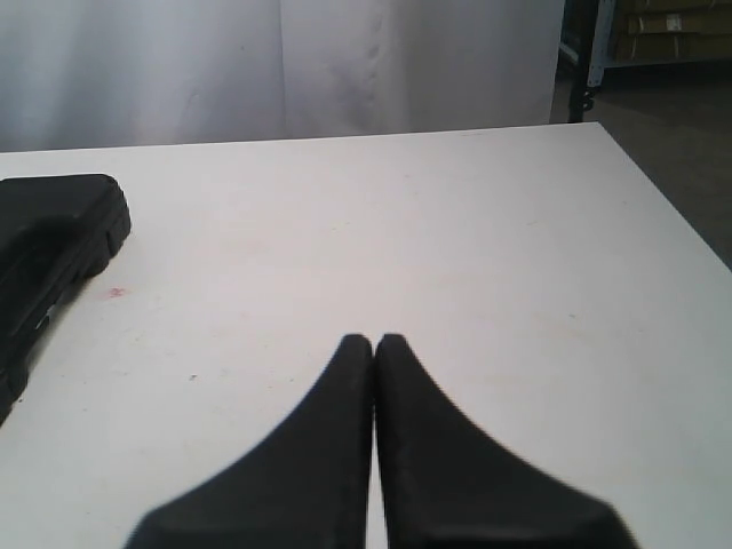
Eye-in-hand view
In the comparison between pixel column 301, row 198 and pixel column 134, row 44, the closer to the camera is pixel column 301, row 198.
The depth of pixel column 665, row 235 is 472 mm.
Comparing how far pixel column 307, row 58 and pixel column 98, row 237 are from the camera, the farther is pixel column 307, row 58.
